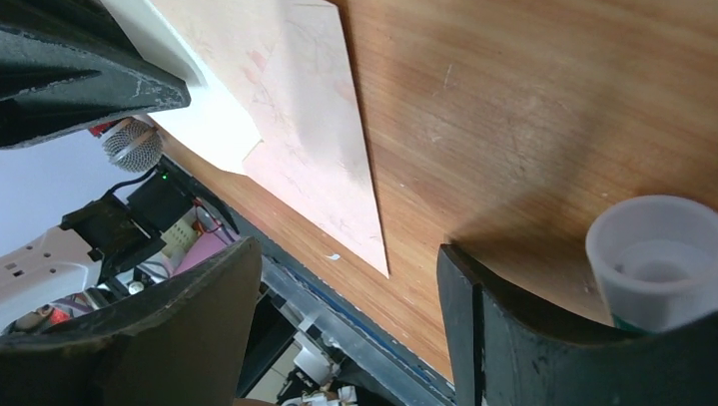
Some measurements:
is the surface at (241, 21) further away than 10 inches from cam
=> No.
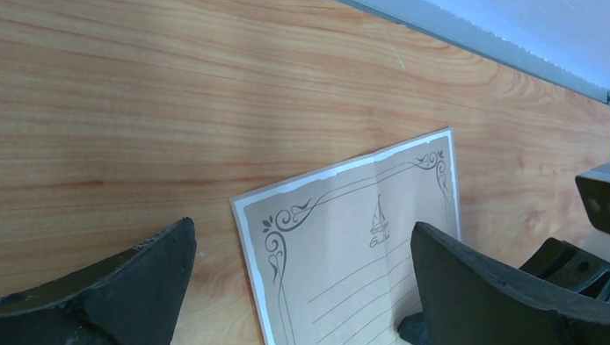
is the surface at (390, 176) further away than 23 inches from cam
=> No.
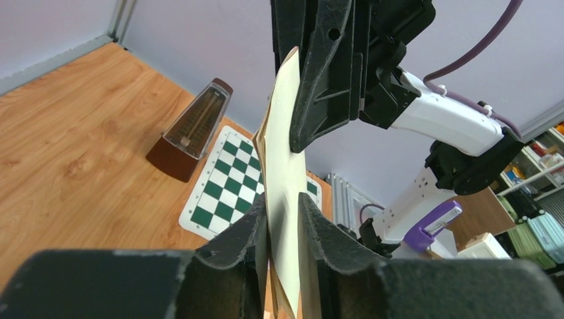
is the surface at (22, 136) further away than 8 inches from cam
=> Yes.
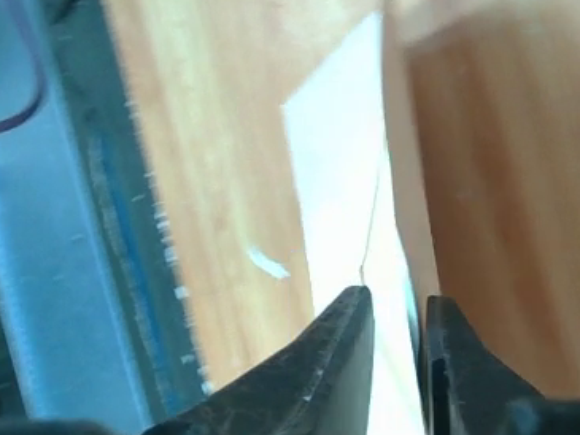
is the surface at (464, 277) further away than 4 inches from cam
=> Yes.
